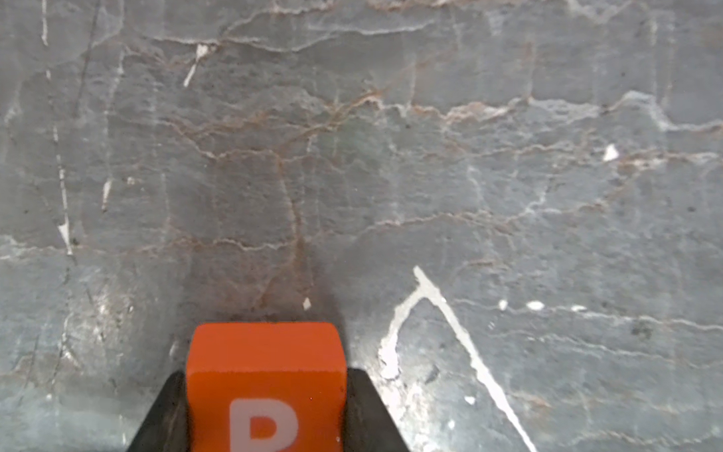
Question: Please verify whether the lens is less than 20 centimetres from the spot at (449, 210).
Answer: yes

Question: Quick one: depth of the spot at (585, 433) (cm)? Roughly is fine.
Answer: 13 centimetres

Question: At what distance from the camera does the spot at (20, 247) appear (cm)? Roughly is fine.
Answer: 8 centimetres

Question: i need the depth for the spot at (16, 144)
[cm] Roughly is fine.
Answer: 8 centimetres

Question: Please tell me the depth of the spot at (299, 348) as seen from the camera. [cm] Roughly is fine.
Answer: 9 centimetres

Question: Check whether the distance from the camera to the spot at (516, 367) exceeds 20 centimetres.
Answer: no

